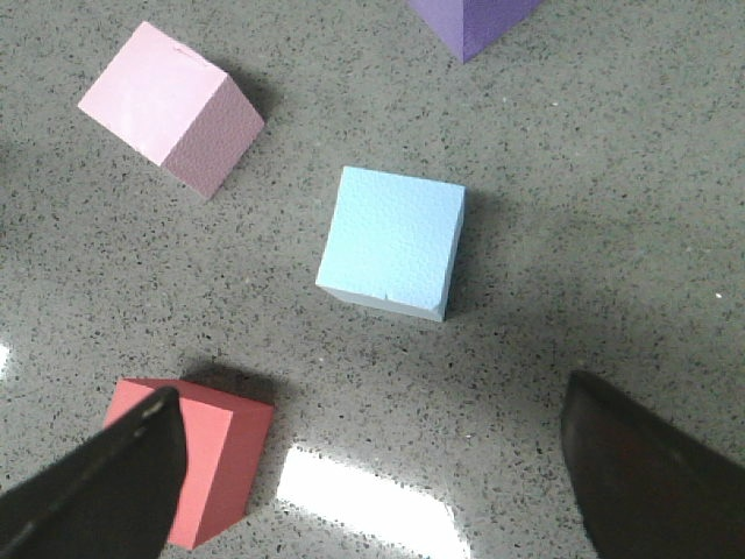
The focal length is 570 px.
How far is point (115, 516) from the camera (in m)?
0.088
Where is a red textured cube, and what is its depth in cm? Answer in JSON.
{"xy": [226, 425], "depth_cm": 26.1}
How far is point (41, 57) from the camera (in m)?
0.390
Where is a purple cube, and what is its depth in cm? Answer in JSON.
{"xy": [467, 23], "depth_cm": 30.7}
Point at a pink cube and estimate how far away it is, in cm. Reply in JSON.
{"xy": [161, 98], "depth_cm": 30.0}
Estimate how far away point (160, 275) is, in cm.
34.6
